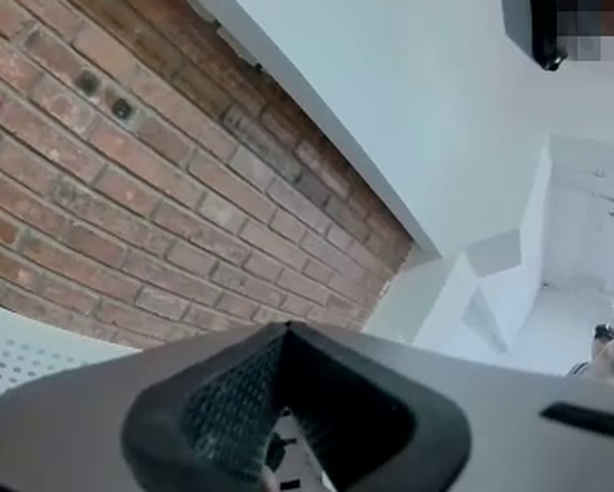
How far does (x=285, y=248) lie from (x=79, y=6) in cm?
66.4

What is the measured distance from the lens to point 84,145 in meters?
0.375

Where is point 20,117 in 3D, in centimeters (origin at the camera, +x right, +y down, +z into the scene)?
(-44.6, -17.7, 29.3)

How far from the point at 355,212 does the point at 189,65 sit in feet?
1.963

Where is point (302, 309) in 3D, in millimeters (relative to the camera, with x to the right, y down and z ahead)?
(-13, 190, 863)

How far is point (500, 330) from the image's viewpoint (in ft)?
8.723

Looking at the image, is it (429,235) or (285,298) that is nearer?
(285,298)

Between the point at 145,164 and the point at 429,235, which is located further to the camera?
the point at 429,235

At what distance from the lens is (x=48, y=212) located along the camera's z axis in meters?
0.378

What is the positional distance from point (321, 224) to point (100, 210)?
529 mm

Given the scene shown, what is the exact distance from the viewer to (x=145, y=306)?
55.6cm

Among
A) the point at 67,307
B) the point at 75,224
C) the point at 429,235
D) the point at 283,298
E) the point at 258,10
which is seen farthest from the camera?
the point at 429,235

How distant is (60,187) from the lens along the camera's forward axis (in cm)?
37.6

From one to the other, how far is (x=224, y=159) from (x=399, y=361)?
535 millimetres

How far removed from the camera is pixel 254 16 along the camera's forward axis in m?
0.335

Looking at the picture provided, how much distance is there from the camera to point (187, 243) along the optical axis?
56.3 centimetres

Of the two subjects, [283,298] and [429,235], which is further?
[429,235]

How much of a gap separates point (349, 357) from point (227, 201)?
0.540m

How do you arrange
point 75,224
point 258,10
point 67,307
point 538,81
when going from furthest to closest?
point 538,81, point 67,307, point 75,224, point 258,10

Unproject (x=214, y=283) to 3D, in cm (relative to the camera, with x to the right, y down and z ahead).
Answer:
(-20.7, 8.8, 64.1)

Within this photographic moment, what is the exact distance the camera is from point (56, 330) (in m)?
0.225

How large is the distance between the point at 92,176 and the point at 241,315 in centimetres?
47.4

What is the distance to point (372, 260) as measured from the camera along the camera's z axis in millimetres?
1000
